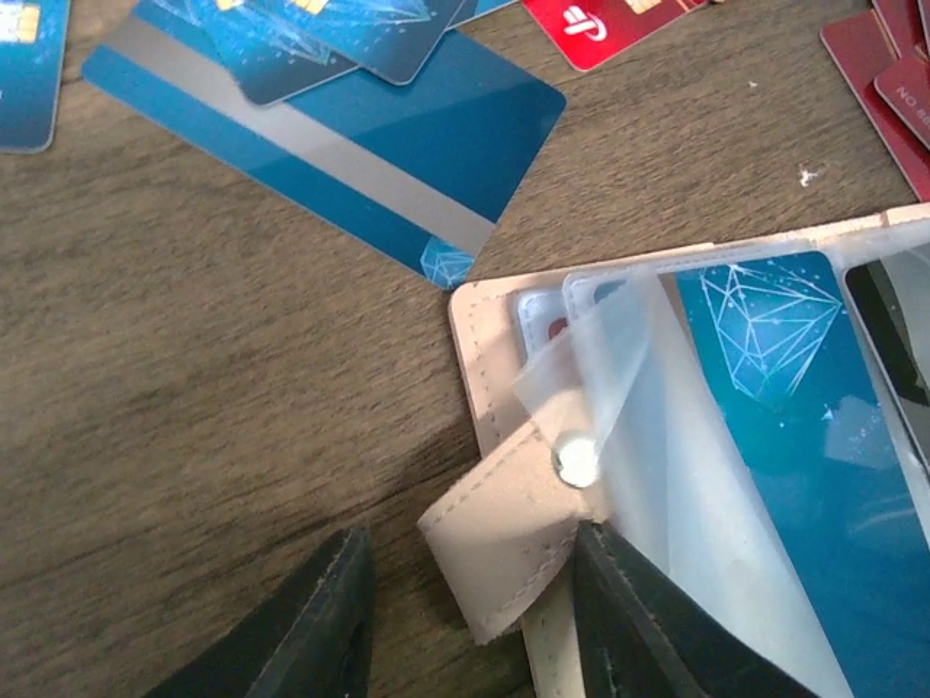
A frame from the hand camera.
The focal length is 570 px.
### For a person standing where the camera is and facing the same way, which hand, right or left, is farther from the blue card @ (x=34, y=28)?
Right.

### Quick one: tapping the blue card @ (x=34, y=28) to move it nearer the red card @ (x=858, y=42). right or left side, as seen in the image?
Left.

### If the gripper must move away from the red card @ (x=858, y=42), should it shift left or right in this view?
Left.

